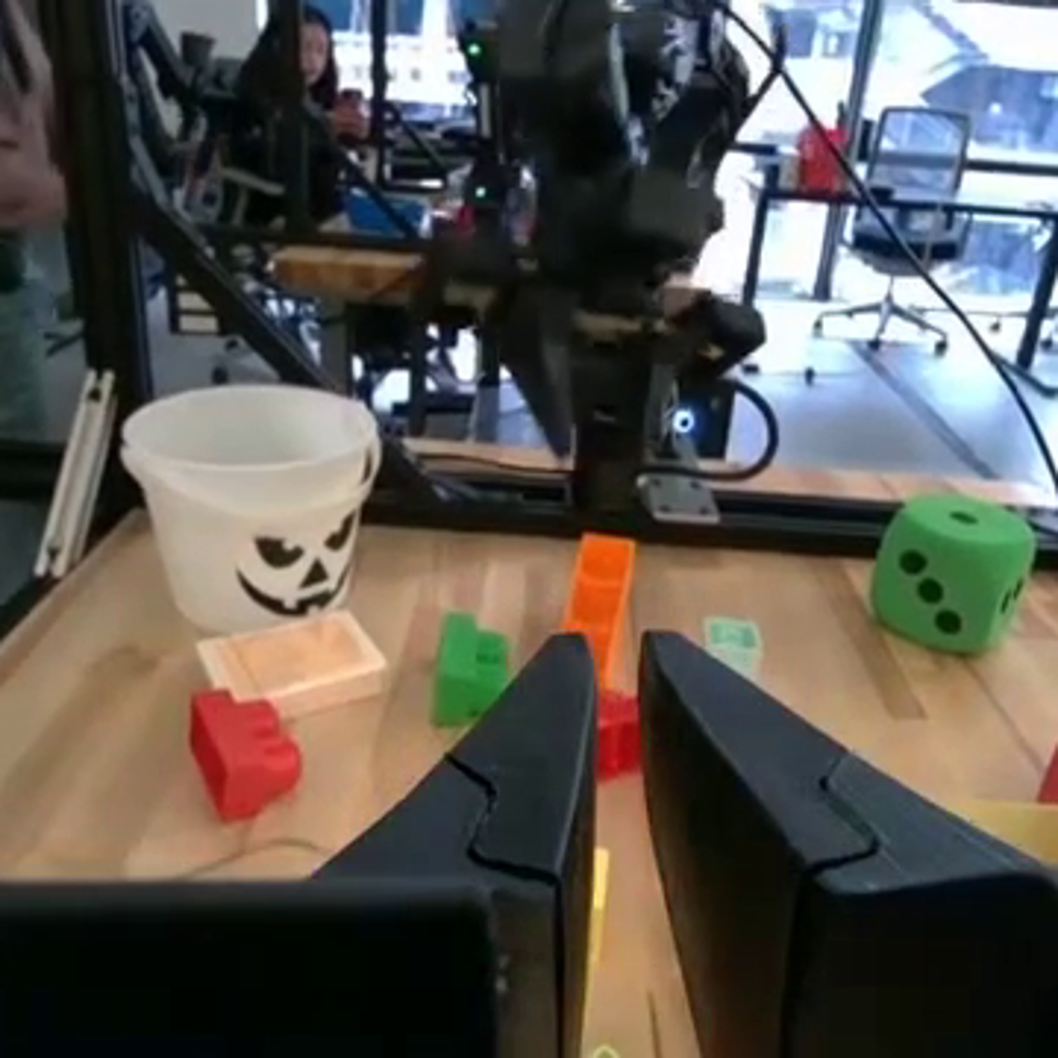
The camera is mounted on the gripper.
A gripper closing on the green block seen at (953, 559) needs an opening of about 0.085 metres.
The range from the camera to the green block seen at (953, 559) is 0.593 metres.
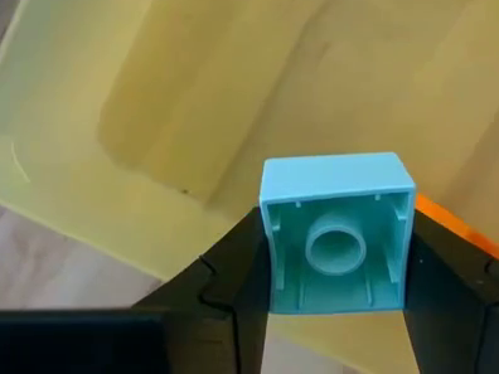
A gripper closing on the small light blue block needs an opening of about 0.031 metres.
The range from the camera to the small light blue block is 0.093 metres.
